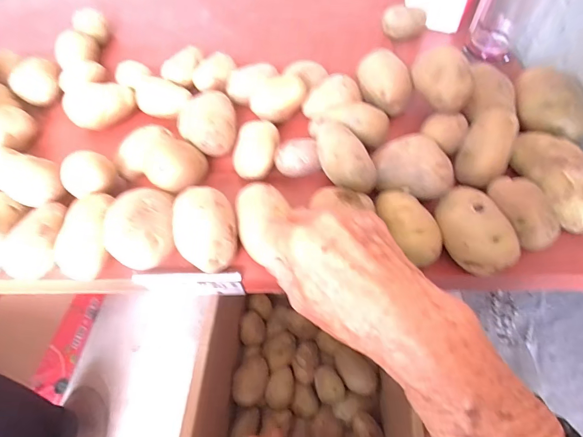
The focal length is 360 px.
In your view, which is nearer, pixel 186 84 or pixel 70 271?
pixel 70 271

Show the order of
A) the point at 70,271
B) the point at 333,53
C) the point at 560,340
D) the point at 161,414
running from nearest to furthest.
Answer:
the point at 70,271 → the point at 560,340 → the point at 333,53 → the point at 161,414

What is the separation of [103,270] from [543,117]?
492mm

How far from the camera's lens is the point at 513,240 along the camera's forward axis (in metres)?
0.313

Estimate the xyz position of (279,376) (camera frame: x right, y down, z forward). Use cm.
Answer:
(-2.1, 27.5, 62.1)

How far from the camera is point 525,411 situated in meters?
0.162

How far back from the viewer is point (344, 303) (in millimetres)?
194

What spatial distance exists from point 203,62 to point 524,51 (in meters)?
0.456

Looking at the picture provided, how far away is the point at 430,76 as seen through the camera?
0.397 meters

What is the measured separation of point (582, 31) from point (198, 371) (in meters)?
0.615

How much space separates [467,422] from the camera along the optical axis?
6.29 inches

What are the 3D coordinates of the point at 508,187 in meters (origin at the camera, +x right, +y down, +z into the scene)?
(0.211, -0.030, 0.347)

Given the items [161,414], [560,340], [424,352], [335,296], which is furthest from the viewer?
[161,414]

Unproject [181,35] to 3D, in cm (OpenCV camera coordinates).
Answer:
(-18.3, -30.4, 59.3)

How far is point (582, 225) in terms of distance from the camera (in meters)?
0.343

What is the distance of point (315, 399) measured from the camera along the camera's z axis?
624mm

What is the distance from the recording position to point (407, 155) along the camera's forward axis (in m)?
0.351

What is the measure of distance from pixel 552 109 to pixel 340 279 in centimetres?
35.9

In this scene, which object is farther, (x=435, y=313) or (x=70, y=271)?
(x=70, y=271)

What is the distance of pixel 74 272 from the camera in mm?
339

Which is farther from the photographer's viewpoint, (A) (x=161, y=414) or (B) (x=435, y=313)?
(A) (x=161, y=414)

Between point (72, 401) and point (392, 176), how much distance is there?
28.21 inches

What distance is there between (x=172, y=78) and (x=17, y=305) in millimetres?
427
